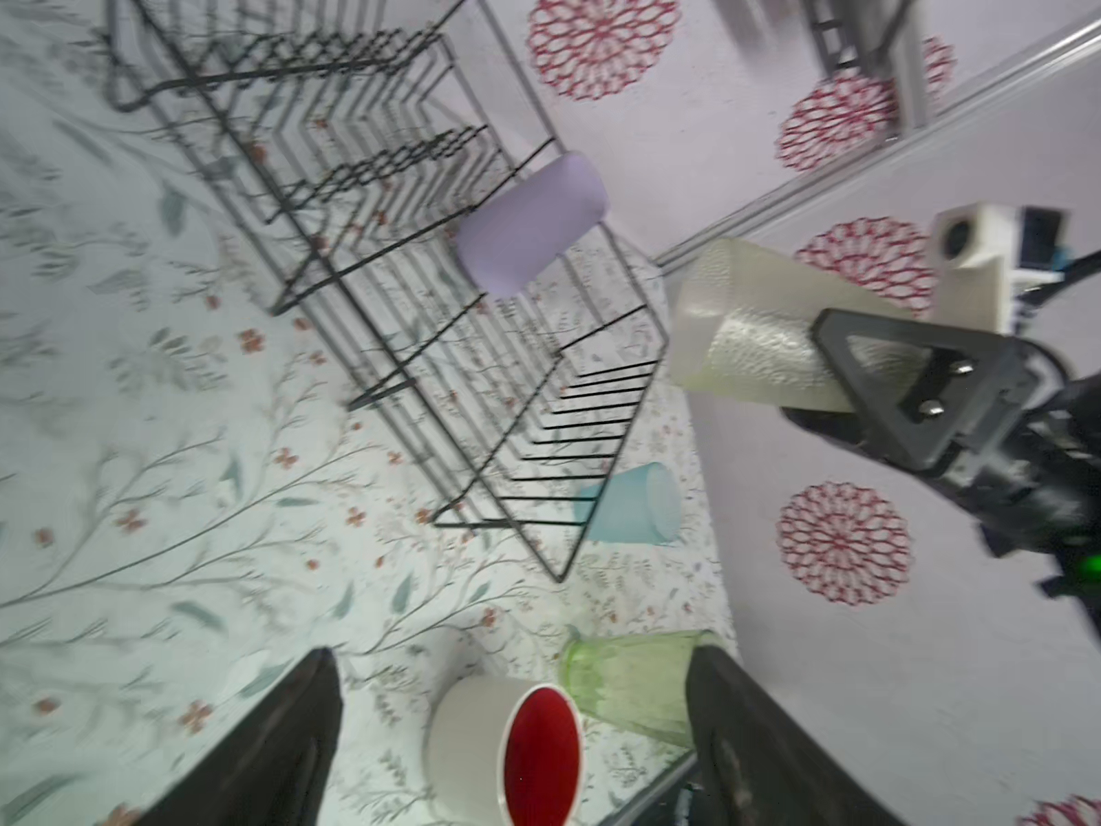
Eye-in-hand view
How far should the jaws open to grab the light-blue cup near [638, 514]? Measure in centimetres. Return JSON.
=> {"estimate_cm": 8.3}
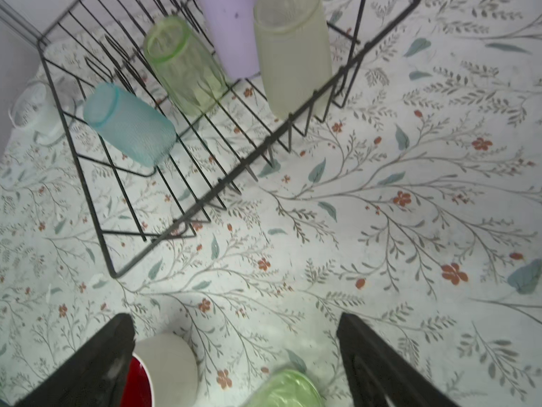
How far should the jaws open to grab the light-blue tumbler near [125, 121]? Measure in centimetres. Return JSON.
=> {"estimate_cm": 6.4}
